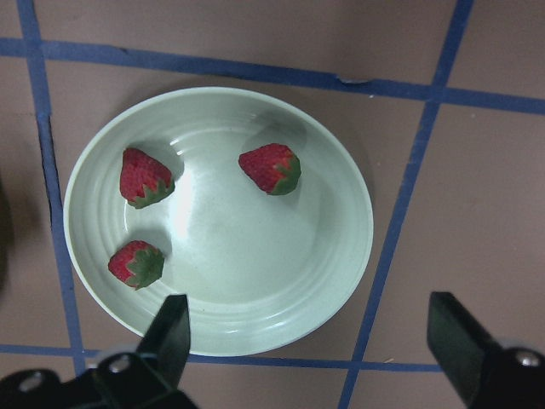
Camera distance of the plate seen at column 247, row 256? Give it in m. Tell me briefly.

The plate seen at column 247, row 256 lies at roughly 0.285 m from the camera.

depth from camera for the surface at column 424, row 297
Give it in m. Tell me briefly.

The distance from the camera to the surface at column 424, row 297 is 0.321 m.

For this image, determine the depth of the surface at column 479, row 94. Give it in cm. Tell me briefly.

In this image, the depth of the surface at column 479, row 94 is roughly 24.8 cm.

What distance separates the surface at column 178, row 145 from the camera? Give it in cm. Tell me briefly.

Looking through the camera, the surface at column 178, row 145 is about 24.3 cm away.

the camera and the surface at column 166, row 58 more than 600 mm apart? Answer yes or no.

no

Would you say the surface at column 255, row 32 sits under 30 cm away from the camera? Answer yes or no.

yes

